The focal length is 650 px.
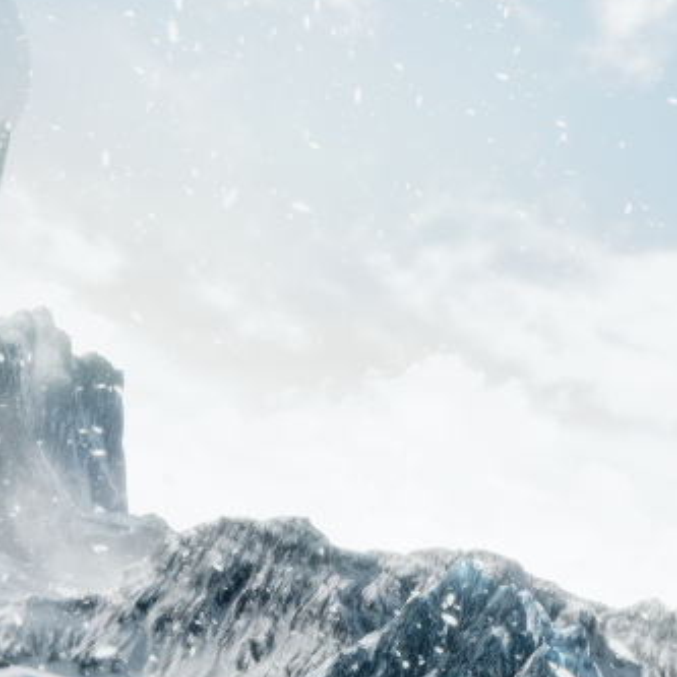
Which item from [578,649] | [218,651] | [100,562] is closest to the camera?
[578,649]

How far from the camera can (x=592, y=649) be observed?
17.9 m

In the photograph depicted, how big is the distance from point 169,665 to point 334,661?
14.8 ft

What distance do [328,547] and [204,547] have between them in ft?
12.6

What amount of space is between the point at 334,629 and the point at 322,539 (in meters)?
3.30

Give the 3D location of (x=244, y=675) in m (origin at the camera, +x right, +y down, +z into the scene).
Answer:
(-2.36, 8.46, 17.10)

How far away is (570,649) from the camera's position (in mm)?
16513

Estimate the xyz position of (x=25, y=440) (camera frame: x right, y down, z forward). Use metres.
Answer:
(-19.26, 6.11, 40.65)

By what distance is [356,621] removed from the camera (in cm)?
1893

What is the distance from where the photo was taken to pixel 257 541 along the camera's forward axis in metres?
20.6

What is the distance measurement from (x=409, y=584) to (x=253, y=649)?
5326 mm

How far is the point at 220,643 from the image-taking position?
1800 centimetres

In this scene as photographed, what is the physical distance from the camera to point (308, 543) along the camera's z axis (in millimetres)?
20924

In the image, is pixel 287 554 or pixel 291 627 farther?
pixel 287 554

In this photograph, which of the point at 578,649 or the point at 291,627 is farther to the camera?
the point at 291,627

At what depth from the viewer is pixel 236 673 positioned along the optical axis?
678 inches

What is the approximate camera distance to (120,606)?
1840cm

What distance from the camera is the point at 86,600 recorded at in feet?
60.0

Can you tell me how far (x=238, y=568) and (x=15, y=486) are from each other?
23241 millimetres

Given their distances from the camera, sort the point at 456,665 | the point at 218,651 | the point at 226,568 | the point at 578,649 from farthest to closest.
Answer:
the point at 226,568, the point at 218,651, the point at 578,649, the point at 456,665

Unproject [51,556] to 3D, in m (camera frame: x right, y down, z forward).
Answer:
(-16.21, 12.15, 37.80)

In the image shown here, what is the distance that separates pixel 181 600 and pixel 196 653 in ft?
5.38
